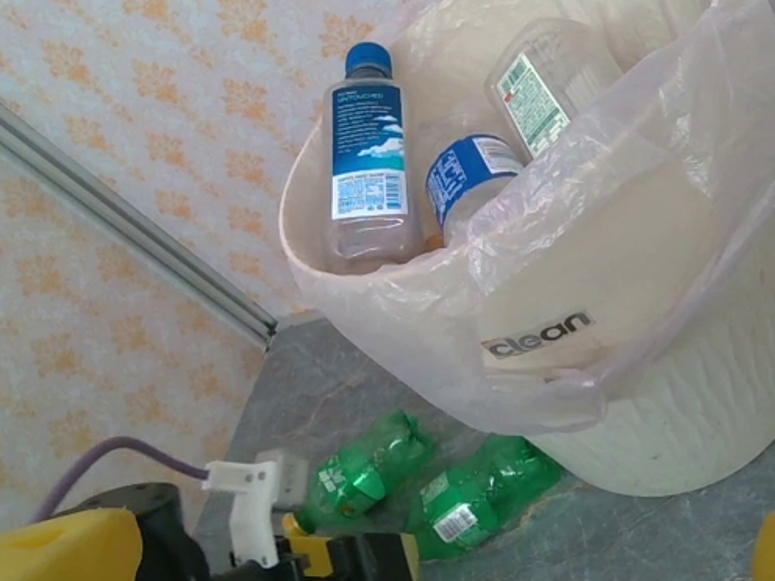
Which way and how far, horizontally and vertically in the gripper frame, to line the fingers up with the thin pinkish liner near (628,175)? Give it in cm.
Shift 5.9 cm right and 2.5 cm up.
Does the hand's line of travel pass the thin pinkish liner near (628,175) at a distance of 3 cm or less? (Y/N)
N
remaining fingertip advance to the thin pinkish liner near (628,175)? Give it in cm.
About 13.0 cm, forward only.
